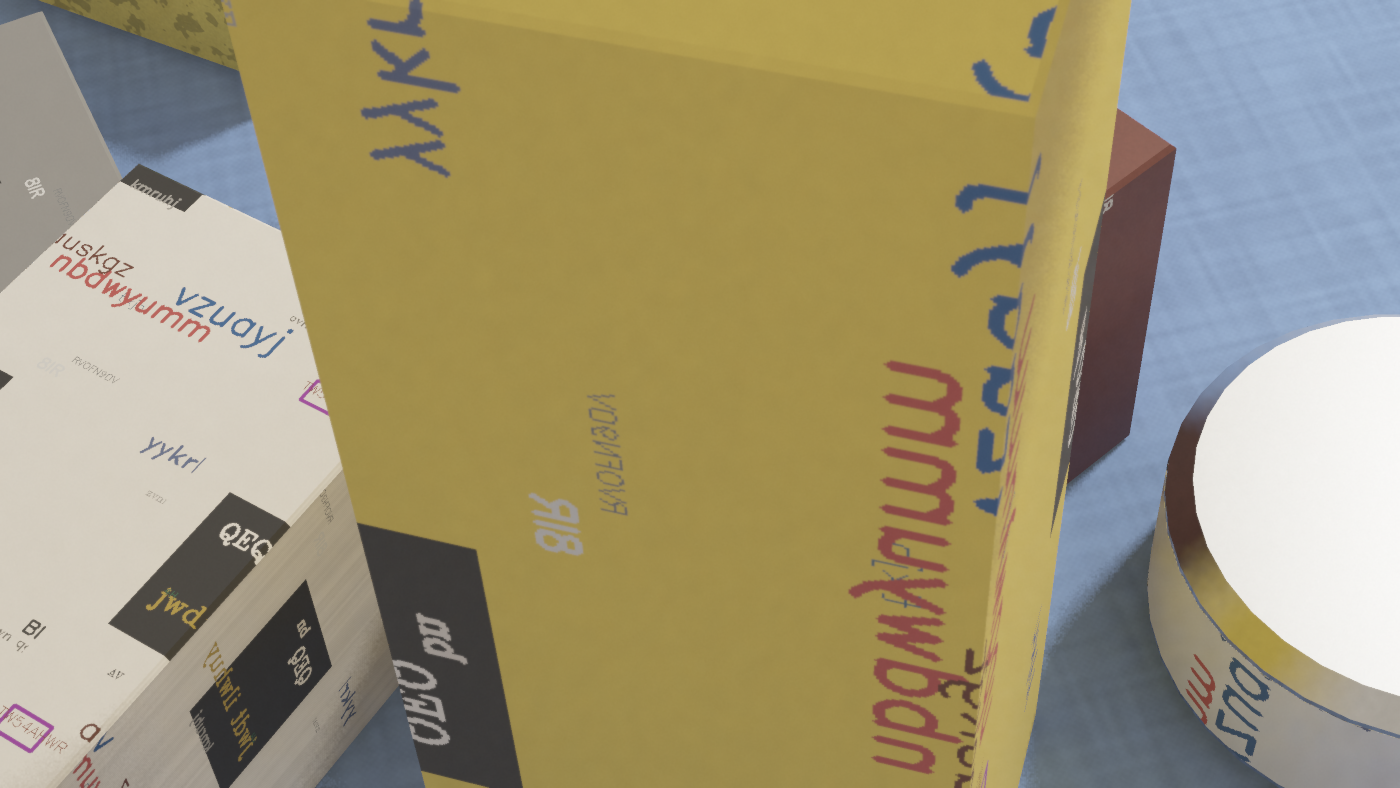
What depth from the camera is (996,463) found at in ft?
0.733

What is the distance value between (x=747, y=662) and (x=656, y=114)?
0.084 m

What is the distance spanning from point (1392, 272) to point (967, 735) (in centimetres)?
22.3

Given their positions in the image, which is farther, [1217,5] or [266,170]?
[1217,5]

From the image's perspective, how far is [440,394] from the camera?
0.793ft

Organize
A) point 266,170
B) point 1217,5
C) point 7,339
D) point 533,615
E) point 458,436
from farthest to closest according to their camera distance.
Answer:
point 1217,5 > point 7,339 > point 533,615 > point 458,436 > point 266,170

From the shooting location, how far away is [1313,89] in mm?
482

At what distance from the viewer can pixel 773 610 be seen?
25.4 cm

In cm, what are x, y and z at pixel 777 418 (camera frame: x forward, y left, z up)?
(22.8, -0.8, -0.2)

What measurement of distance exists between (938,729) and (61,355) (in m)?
0.170

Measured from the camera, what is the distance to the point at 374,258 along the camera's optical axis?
0.227m

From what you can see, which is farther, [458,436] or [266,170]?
[458,436]

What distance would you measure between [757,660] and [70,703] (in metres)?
0.114

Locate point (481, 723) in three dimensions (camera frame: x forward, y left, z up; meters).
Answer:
(0.294, 0.027, -0.041)

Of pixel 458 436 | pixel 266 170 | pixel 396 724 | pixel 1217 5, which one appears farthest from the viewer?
pixel 1217 5

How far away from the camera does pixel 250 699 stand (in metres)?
0.356

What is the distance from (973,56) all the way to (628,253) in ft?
0.132

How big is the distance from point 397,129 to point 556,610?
2.94 inches

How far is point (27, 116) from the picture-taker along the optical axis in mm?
452

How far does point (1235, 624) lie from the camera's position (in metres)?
0.362

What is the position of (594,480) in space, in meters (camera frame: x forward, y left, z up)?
(0.245, 0.011, -0.009)

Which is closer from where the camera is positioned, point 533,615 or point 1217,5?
point 533,615

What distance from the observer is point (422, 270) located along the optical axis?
22.7cm
